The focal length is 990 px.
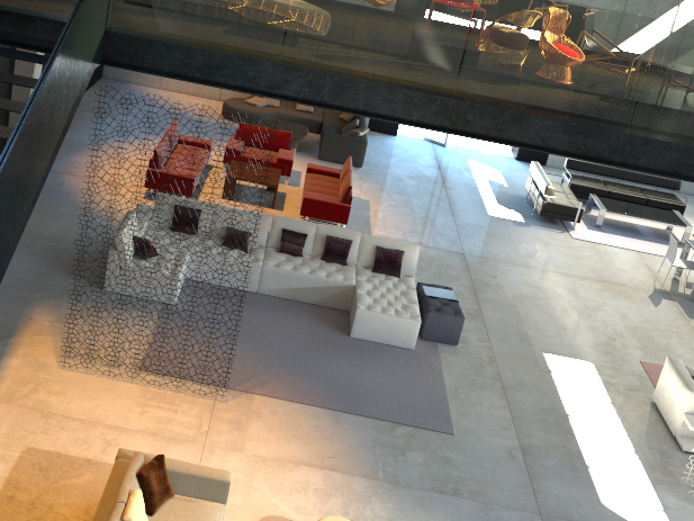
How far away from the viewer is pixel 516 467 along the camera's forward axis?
11.2 m

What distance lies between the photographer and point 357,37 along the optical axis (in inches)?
604

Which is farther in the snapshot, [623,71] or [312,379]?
[623,71]

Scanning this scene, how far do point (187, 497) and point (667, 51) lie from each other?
1630cm

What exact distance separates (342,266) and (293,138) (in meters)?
6.61

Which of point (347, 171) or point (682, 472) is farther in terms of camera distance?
point (347, 171)

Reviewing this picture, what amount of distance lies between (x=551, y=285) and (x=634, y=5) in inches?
488

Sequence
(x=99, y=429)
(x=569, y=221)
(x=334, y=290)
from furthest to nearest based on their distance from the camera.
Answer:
(x=569, y=221)
(x=334, y=290)
(x=99, y=429)

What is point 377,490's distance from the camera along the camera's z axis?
33.4 ft

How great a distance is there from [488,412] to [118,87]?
43.4 ft

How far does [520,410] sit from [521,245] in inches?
232

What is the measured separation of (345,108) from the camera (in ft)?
32.1

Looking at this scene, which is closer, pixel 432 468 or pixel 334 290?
pixel 432 468

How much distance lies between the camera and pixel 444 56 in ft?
46.5

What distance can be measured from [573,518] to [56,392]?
5.49m

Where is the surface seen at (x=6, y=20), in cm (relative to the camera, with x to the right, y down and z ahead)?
(-339, -238, 943)

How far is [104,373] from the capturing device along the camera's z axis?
11.0m

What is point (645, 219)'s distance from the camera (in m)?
19.6

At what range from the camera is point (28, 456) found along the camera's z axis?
936 cm

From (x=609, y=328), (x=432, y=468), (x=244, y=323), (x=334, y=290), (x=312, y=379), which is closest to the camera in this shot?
(x=432, y=468)

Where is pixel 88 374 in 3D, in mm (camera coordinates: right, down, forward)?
(-2863, 1257, 10871)

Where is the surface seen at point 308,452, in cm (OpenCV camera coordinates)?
(-41, 199, 1049)

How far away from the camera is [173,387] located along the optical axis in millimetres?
11025
